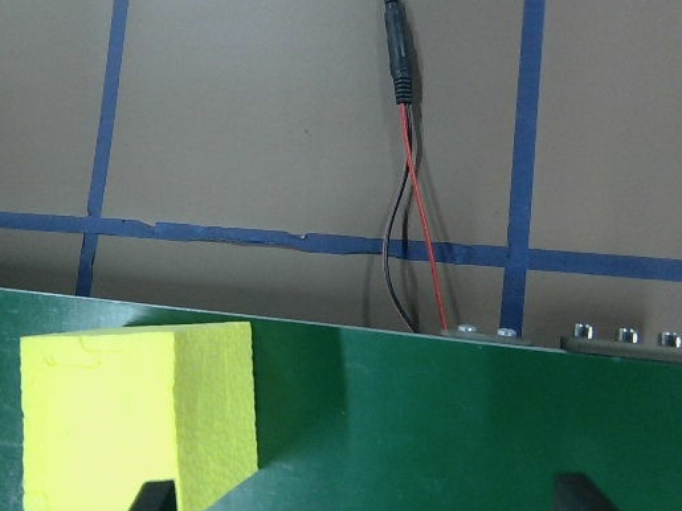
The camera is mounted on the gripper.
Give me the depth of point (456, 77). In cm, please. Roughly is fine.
32 centimetres
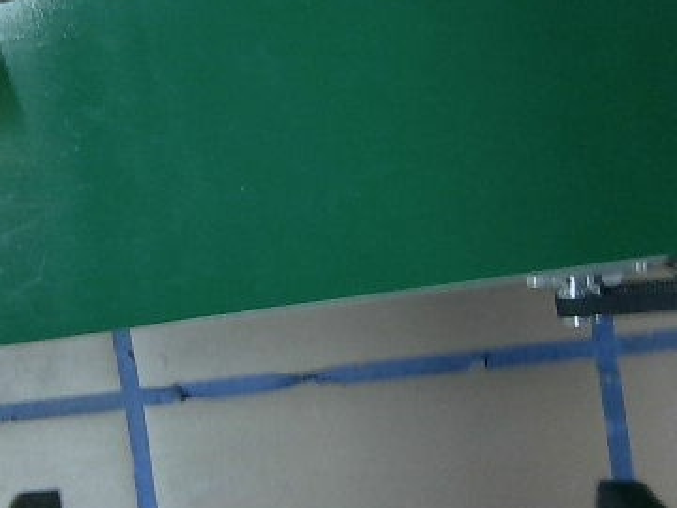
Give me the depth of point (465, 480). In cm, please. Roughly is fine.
45 centimetres
